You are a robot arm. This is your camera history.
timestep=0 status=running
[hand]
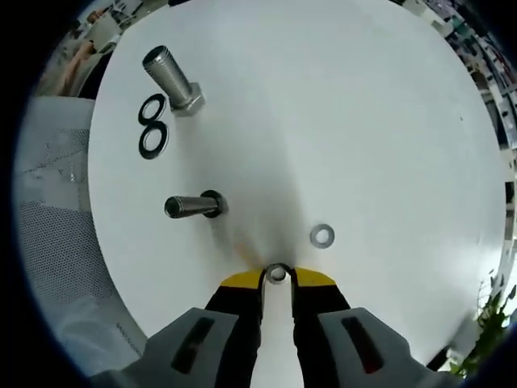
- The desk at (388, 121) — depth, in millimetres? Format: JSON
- {"estimate_mm": 129}
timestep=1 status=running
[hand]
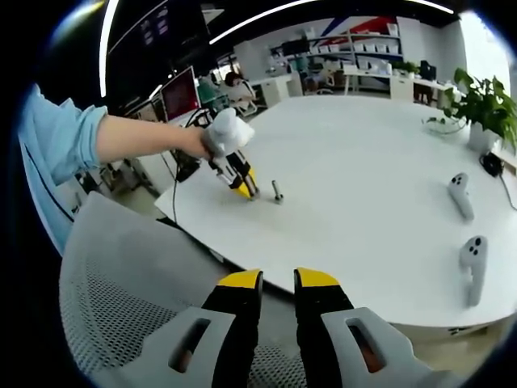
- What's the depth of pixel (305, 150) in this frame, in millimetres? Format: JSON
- {"estimate_mm": 523}
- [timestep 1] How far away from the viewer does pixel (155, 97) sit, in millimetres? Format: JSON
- {"estimate_mm": 3963}
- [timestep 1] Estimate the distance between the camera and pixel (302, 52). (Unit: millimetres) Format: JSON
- {"estimate_mm": 2871}
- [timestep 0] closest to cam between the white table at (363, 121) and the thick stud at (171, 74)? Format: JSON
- {"estimate": "thick stud"}
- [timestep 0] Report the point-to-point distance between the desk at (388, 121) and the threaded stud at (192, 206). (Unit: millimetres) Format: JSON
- {"estimate_mm": 180}
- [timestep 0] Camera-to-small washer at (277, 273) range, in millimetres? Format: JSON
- {"estimate_mm": 121}
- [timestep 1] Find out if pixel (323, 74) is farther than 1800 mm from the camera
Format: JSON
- {"estimate": true}
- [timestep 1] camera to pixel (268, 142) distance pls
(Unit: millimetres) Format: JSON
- {"estimate_mm": 635}
